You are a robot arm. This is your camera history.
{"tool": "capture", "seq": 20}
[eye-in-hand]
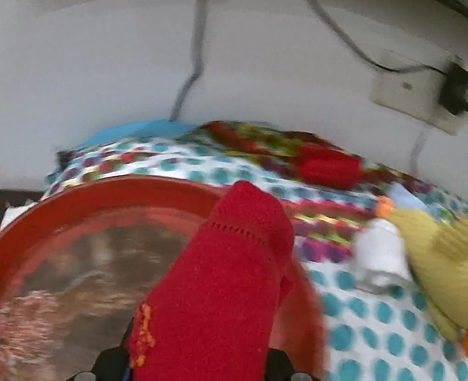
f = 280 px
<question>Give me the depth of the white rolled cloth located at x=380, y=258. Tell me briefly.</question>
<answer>Depth: 244 mm.</answer>
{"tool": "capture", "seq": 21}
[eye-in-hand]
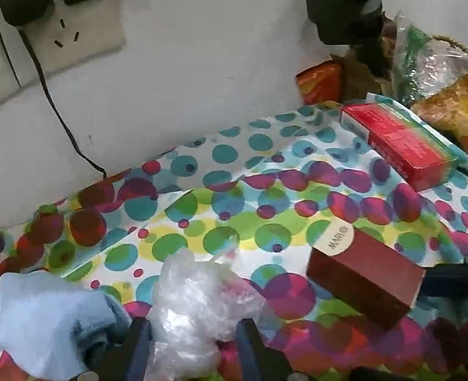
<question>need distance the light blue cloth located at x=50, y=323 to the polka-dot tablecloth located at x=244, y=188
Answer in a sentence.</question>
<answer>I'd say 156 mm.</answer>
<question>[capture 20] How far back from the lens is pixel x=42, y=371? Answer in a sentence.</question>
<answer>I'd say 155 mm.</answer>
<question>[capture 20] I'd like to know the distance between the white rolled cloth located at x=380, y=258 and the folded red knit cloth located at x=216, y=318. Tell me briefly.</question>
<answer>Approximately 223 mm.</answer>
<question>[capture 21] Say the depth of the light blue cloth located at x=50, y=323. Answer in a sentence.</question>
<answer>It's roughly 93 mm from the lens.</answer>
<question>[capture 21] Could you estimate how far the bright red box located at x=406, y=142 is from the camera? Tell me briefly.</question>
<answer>About 217 mm.</answer>
